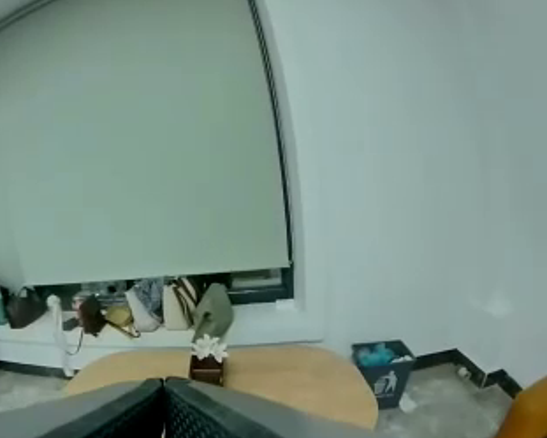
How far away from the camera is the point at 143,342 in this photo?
114.9cm

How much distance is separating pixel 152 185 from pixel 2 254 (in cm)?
122.3

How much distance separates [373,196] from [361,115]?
36.9 cm

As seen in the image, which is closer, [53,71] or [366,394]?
[366,394]

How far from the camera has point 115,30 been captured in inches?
47.84

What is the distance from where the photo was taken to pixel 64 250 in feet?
4.067

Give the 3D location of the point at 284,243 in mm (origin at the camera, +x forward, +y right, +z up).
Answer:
(1465, 58, -130)

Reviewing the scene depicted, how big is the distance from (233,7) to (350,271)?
60.07 inches

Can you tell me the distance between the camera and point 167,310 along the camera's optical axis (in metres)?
1.198

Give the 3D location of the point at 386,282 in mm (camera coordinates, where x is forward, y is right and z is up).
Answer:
(1347, 562, -295)

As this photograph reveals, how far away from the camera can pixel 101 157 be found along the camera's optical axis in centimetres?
125.3

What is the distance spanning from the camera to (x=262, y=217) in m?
1.435

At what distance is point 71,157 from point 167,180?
2.031 ft

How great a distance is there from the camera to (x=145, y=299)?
1167 mm

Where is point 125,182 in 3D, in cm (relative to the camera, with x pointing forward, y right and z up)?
(128.8, -78.2, 21.9)

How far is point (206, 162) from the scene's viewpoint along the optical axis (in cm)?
136.3

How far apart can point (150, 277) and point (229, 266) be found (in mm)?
448

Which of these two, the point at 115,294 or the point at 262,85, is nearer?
the point at 262,85

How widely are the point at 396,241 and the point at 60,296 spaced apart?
204.5cm

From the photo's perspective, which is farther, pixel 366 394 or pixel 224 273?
pixel 224 273

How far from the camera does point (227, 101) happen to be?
1.363m
